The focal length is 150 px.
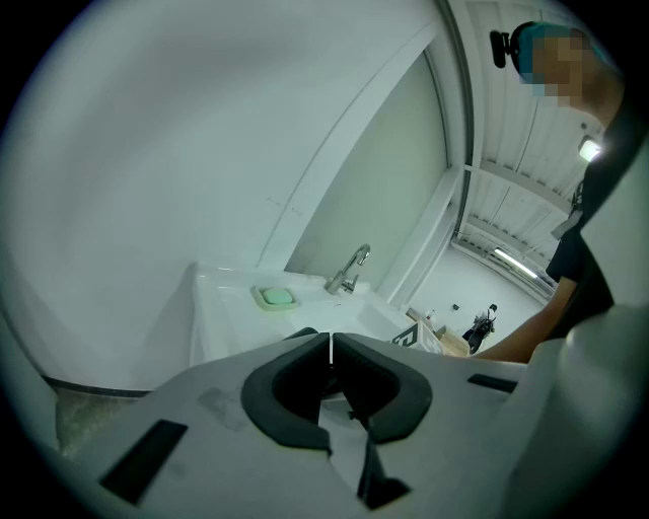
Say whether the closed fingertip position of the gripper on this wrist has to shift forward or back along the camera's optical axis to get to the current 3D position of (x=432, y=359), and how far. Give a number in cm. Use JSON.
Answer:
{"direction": "back", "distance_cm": 5.4}

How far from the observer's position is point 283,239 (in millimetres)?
437

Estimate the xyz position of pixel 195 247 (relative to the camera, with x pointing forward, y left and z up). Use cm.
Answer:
(28.8, 30.1, 2.4)

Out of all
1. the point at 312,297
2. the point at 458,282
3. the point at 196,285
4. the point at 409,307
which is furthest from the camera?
the point at 458,282

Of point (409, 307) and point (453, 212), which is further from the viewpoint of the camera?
point (409, 307)

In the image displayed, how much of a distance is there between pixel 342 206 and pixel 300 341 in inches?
27.85

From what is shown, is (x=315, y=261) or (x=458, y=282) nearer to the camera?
(x=315, y=261)

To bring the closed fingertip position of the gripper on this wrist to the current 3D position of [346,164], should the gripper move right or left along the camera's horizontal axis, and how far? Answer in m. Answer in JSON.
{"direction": "right", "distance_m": 0.078}

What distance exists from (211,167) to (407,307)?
349.3 cm

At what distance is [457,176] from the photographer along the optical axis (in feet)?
4.757

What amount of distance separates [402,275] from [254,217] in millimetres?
1799

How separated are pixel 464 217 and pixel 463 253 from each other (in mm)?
1829

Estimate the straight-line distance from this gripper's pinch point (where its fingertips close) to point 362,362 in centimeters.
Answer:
4.3

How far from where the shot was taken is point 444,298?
3830mm

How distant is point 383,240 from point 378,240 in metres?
0.091

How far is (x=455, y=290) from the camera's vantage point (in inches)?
146.20

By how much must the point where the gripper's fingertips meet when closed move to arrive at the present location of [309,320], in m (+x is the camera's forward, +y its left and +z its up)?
(0.355, 0.061, -0.146)

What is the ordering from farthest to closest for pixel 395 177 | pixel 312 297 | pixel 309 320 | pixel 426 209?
pixel 426 209 > pixel 395 177 > pixel 312 297 > pixel 309 320

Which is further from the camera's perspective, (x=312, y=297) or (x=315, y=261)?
(x=315, y=261)

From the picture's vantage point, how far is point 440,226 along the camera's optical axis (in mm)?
2342

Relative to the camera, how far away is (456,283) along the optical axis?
12.192 ft

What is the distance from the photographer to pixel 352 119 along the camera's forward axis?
13.88 inches

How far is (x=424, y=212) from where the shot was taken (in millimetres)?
1631

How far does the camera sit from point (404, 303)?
2.776m

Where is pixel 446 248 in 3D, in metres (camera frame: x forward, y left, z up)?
(3.928, -3.633, 0.288)

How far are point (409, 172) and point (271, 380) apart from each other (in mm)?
1312

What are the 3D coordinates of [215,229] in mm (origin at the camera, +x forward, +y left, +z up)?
(303, 254, 66)
